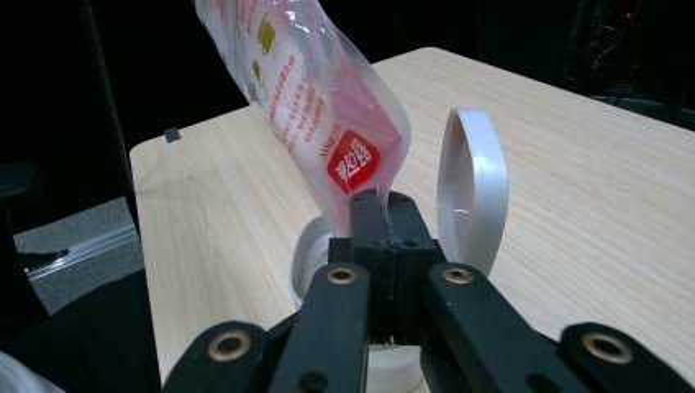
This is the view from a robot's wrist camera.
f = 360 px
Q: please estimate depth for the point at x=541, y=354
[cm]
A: 5.1cm
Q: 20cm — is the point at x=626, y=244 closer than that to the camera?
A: No
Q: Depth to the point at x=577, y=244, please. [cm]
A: 31.0cm
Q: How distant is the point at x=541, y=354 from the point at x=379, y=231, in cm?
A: 4.4cm
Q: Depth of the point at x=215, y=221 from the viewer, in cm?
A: 39.3cm
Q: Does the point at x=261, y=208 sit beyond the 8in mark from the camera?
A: Yes
